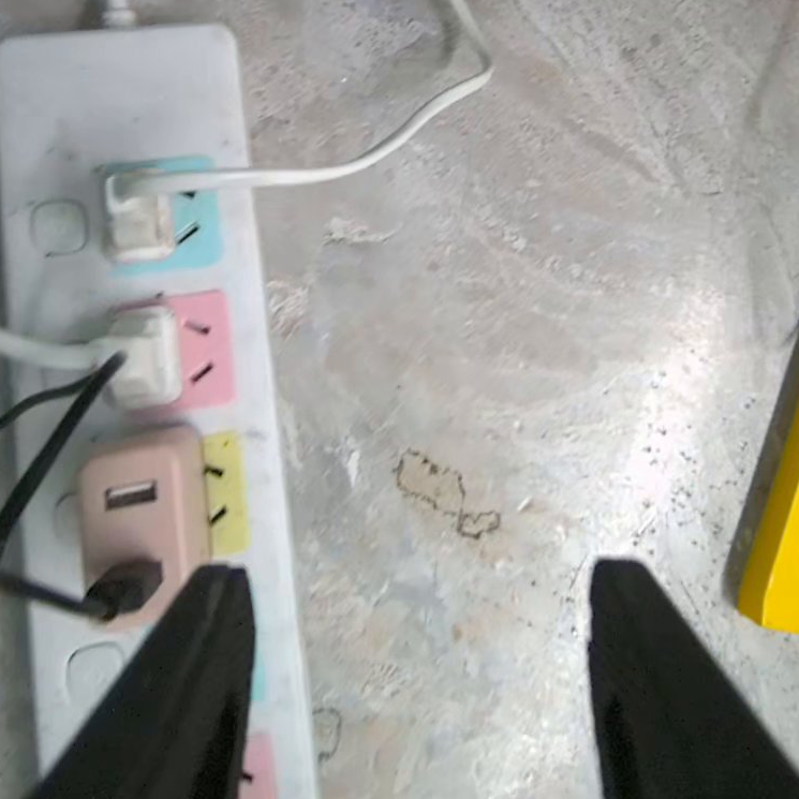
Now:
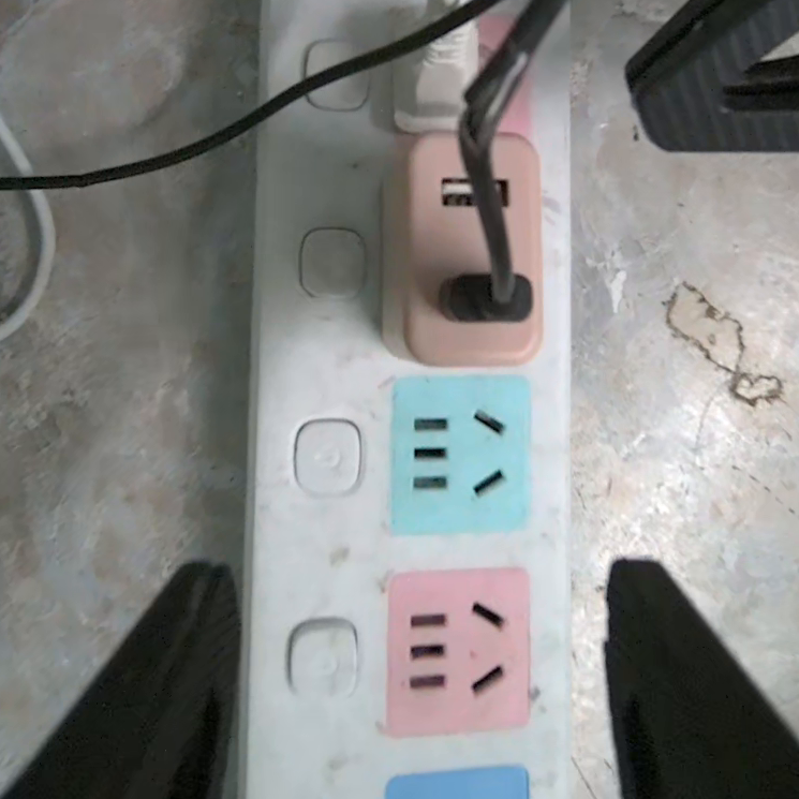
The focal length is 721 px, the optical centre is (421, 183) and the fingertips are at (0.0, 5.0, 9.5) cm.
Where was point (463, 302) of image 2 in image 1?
[99, 601]
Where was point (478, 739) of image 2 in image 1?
out of view
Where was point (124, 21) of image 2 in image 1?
out of view
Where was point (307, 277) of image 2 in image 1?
[62, 534]
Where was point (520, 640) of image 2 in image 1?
[267, 791]
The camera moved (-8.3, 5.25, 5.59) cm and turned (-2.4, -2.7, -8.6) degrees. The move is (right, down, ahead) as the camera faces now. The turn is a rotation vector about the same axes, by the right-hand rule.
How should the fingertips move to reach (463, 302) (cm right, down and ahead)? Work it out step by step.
Match in image 1: (99, 601)
Lens distortion: small
Without the rotation = (99, 601) rotated by (2.4, 2.7, 8.6) degrees = (91, 506)
Parallax in x = 91 - 463 = -372 px
Pixels from centre = 91 - 421 = -330 px
Depth = (focal length · move right - pixels from centre · move ahead) / parallax = (721 · (-8.3) - (-330) · 5.59) / (-372) = (-5984.3 - (-1844.7)) / (-372) = -4139.6 / (-372) = 11.1 cm
Right of the camera = (x - centre x) · depth / focal length = (463 - 421) · 11.1 / 721 = 0.6 cm
Down from the camera = (y - centre y) · depth / focal length = (302 - 183) · 11.1 / 721 = 1.8 cm
From the fingertips = (right, down, depth) - fingertips = (0.6, 1.8, 11.1) - (0.0, 5.0, 9.5) = (0.6, -3.2, 1.6) cm
Between the fingers? no
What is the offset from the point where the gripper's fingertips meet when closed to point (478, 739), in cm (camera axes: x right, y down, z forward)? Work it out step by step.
Match in image 1: out of view, so can't triangulate
Depth ≈ 16.8 cm
Right of the camera ≈ 1.3 cm
Down from the camera ≈ 12.1 cm
From the fingertips = (right, down, depth) - fingertips = (1.3, 12.1, 16.8) - (0.0, 5.0, 9.5) = (1.3, 7.1, 7.3) cm
Between the fingers? no
